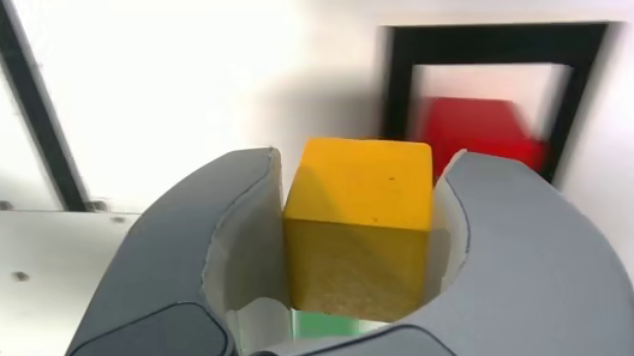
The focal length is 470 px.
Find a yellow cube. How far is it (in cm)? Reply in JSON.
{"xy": [358, 207], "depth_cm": 11.6}
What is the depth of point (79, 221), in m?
0.294
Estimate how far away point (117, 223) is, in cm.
29.3
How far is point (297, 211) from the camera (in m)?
0.117
